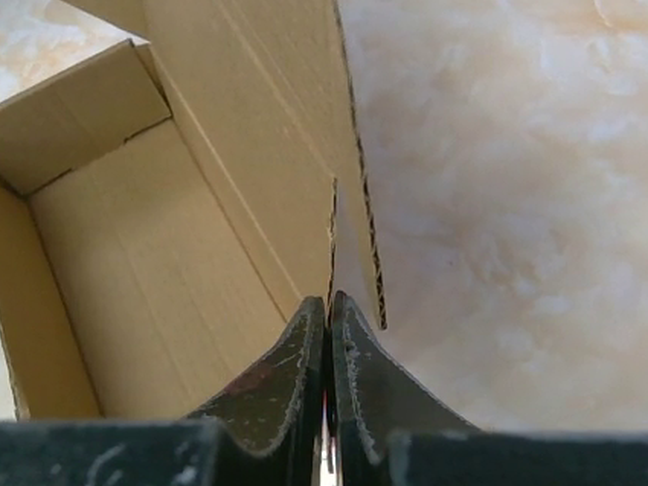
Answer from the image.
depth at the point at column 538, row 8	284 millimeters
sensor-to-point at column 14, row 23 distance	383 millimeters
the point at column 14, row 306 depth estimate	251 millimeters
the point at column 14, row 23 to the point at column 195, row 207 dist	200 millimeters
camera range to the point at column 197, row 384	269 millimeters
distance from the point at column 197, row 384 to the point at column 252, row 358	28 millimeters
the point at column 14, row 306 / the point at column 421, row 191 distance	181 millimeters
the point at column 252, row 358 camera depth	266 millimeters
